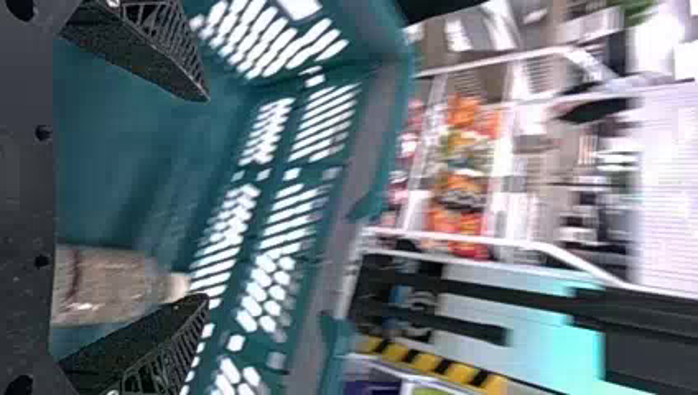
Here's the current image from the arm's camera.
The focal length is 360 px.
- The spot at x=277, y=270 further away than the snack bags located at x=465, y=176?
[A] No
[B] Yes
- A
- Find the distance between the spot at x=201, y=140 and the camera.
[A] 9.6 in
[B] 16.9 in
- B
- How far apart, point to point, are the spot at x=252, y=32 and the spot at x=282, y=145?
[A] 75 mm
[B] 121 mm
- B
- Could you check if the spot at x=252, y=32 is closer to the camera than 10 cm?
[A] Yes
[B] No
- B
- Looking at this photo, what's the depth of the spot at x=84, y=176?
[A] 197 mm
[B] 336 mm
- B
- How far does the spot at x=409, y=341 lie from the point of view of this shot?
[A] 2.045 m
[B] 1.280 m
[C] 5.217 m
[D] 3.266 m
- A
